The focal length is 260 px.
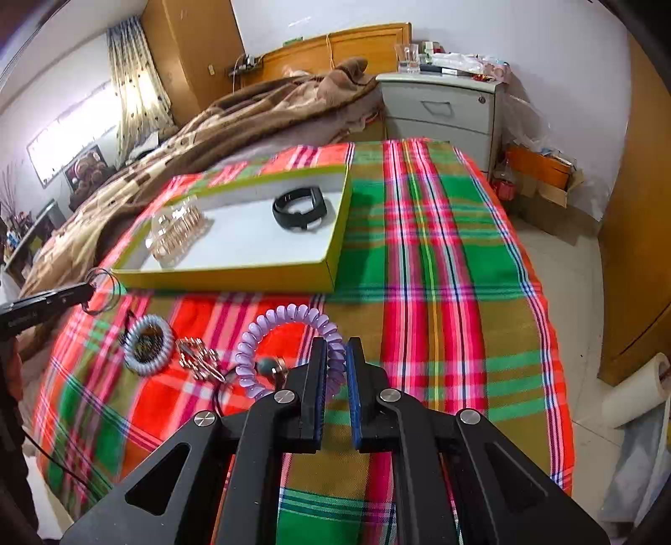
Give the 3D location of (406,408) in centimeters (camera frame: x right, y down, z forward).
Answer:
(2.2, 3.8, 6.9)

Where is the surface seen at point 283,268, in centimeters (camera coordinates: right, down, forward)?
(-3.4, -0.9, 17.4)

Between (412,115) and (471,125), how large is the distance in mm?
205

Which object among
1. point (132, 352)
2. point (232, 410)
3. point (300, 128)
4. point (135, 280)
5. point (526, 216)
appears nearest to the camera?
point (232, 410)

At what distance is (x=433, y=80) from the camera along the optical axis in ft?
1.88

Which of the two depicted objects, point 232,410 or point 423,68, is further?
point 423,68

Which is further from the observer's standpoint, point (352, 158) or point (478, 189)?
point (352, 158)

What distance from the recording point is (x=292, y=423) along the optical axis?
0.222 feet

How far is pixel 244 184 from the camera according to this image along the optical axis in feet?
0.97

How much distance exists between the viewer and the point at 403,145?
1.135ft

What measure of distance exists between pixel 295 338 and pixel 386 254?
0.321 ft

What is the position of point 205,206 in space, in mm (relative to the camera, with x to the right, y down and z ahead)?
(-182, -107, 324)

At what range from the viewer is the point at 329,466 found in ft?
0.37

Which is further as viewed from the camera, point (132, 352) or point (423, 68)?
point (423, 68)

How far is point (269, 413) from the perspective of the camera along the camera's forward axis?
0.07 metres

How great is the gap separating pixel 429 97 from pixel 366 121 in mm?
254

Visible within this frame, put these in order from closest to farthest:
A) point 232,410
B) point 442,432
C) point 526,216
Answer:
1. point 442,432
2. point 232,410
3. point 526,216

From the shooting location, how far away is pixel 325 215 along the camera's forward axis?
25.6 cm

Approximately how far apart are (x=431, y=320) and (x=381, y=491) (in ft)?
0.36

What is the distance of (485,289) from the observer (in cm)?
16.7

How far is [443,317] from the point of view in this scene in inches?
6.36

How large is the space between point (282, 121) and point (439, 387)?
714 millimetres

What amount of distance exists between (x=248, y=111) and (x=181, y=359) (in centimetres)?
112.6
